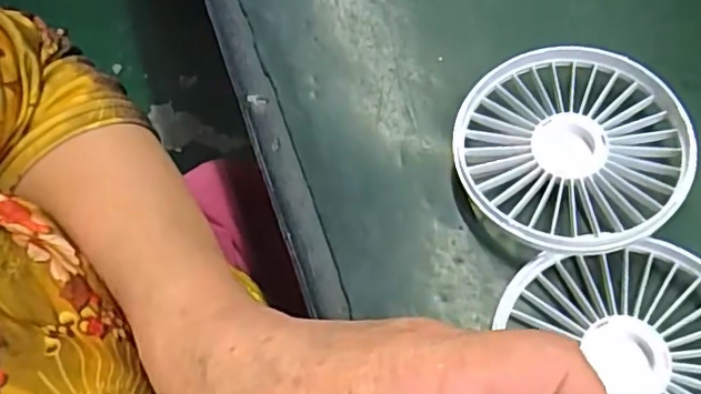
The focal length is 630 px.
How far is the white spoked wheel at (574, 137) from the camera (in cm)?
25.1
